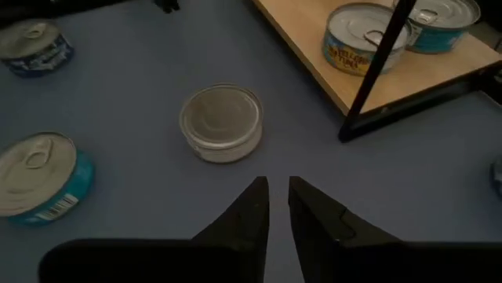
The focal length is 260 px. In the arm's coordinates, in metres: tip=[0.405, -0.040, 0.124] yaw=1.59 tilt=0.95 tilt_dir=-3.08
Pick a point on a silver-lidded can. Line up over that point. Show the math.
Silver-lidded can: at (222, 112)
Going straight down, the gripper lands at: (273, 250)
Error right in the image ≈ -0.048 m
Error up in the image ≈ 0.126 m
Image right, in the arm's axes = (cos(yaw), sin(yaw)) = (cos(1.59), sin(1.59)) = (-0.019, 1.000)
Image up, in the arm's axes = (-sin(yaw), cos(yaw)) = (-1.000, -0.019)
Move = error right · image right + error up · image up = -0.048 · (-0.019, 1.000) + 0.126 · (-1.000, -0.019) = (-0.125, -0.050) m
Goal = tip + move = (0.405, -0.040) + (-0.125, -0.050) = (0.280, -0.090) m
Distance to move = √((-0.125)² + (-0.050)²) = 0.135 m
Lined up to begin with (within 0.02 m)? 0.135 ≥ 0.02, so no
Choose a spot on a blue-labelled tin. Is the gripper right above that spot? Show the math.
Blue-labelled tin: at (441, 18)
Going straight down, the gripper lands at: (273, 250)
Error right in the image ≈ 0.187 m
Error up in the image ≈ 0.214 m
Image right, in the arm's axes = (cos(yaw), sin(yaw)) = (cos(1.59), sin(1.59)) = (-0.019, 1.000)
Image up, in the arm's axes = (-sin(yaw), cos(yaw)) = (-1.000, -0.019)
Move = error right · image right + error up · image up = 0.187 · (-0.019, 1.000) + 0.214 · (-1.000, -0.019) = (-0.218, 0.183) m
Goal = tip + move = (0.405, -0.040) + (-0.218, 0.183) = (0.187, 0.143) m
Distance to move = √((-0.218)² + 0.183²) = 0.285 m
Lined up (within 0.02 m)? 0.285 ≥ 0.02, so no
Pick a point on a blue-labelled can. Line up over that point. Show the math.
Blue-labelled can: at (45, 168)
Going straight down, the gripper lands at: (273, 250)
Error right in the image ≈ -0.209 m
Error up in the image ≈ 0.064 m
Image right, in the arm's axes = (cos(yaw), sin(yaw)) = (cos(1.59), sin(1.59)) = (-0.019, 1.000)
Image up, in the arm's axes = (-sin(yaw), cos(yaw)) = (-1.000, -0.019)
Move = error right · image right + error up · image up = -0.209 · (-0.019, 1.000) + 0.064 · (-1.000, -0.019) = (-0.060, -0.210) m
Goal = tip + move = (0.405, -0.040) + (-0.060, -0.210) = (0.345, -0.250) m
Distance to move = √((-0.060)² + (-0.210)²) = 0.218 m
Lined up to begin with (within 0.02 m)? 0.218 ≥ 0.02, so no
